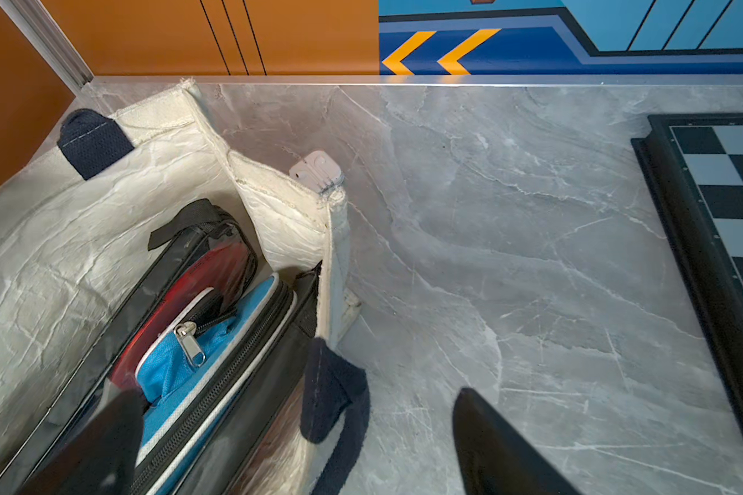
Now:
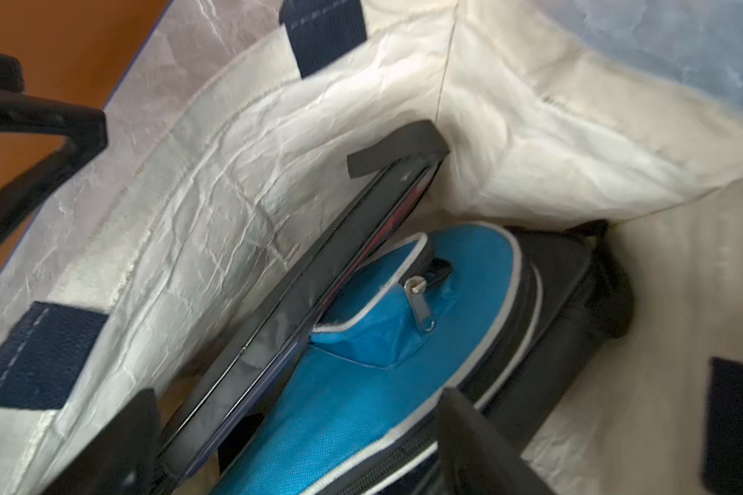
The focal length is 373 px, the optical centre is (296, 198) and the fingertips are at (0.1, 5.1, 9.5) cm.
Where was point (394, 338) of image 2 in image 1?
[166, 374]
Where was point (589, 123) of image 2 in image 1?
[263, 193]
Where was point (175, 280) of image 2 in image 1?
out of view
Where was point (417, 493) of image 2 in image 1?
[173, 494]
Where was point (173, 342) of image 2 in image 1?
out of view
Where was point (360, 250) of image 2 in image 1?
[153, 307]
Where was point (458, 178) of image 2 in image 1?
[258, 240]
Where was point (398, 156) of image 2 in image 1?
[179, 228]
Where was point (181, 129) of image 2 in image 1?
out of view
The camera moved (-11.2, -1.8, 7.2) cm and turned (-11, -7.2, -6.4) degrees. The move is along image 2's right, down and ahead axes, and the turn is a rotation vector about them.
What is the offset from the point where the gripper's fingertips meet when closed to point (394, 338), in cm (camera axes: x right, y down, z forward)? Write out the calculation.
Match in image 1: (166, 374)
Lens distortion: small
Without the rotation = (166, 374) rotated by (11, 7.2, 6.4) degrees = (210, 277)
Shift in x = 210 - 394 = -184 px
Pixels from centre = 210 - 296 = -86 px
Depth = (focal length * move right - pixels from centre * move ahead) / shift = (373 * (-11.2) - (-86) * 7.2) / (-184) = (-4177.6 - (-619.2)) / (-184) = -3558.4 / (-184) = 19.3 cm
Right of the camera: about 5.1 cm
Down from the camera: about 6.8 cm
From the fingertips = (right, down, depth) - fingertips = (5.1, 6.8, 19.3) - (0.1, 5.1, 9.5) = (5.0, 1.7, 9.8) cm
Between the fingers? no
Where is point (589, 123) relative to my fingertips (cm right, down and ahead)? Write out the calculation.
Match in image 1: (263, 193)
Lens distortion: small
Without the rotation = (263, 193) rotated by (11, 7.2, 6.4) degrees = (315, 119)
Shift in x = 315 - 589 = -274 px
Pixels from centre = 315 - 296 = 19 px
Depth = (focal length * move right - pixels from centre * move ahead) / shift = (373 * (-11.2) - 19 * 7.2) / (-274) = (-4177.6 - 136.8) / (-274) = -4314.4 / (-274) = 15.7 cm
Right of the camera: about 12.4 cm
Down from the camera: about -3.0 cm
From the fingertips = (right, down, depth) - fingertips = (12.4, -3.0, 15.7) - (0.1, 5.1, 9.5) = (12.3, -8.1, 6.2) cm
Between the fingers? no
